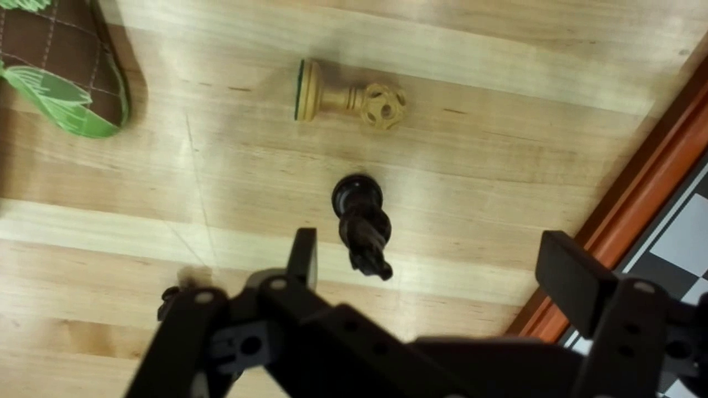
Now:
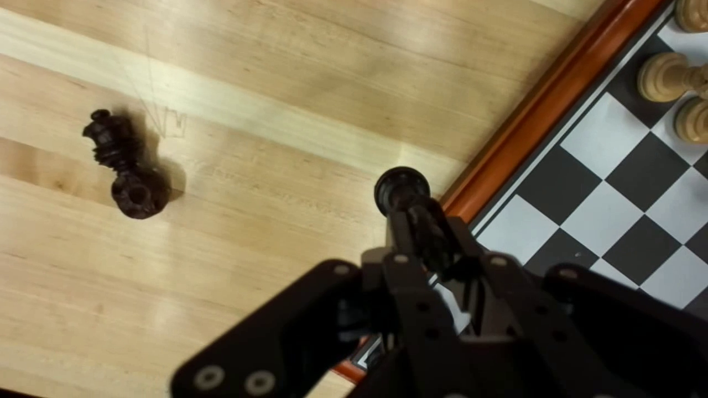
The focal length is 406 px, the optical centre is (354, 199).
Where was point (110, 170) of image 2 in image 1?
hidden
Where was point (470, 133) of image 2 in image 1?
hidden
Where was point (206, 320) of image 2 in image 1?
out of view
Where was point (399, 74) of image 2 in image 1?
[462, 199]
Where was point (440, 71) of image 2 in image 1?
[505, 189]
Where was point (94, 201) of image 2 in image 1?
hidden
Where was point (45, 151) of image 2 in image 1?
[118, 326]
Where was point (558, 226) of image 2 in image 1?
hidden
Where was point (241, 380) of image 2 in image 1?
on the gripper
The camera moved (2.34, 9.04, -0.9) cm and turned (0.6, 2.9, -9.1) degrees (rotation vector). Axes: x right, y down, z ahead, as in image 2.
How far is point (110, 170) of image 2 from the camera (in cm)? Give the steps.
Same point in image 1: hidden, so can't triangulate
Estimated depth ≈ 26.9 cm
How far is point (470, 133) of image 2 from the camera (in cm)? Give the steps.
Same point in image 1: hidden, so can't triangulate
Estimated depth ≈ 26.8 cm
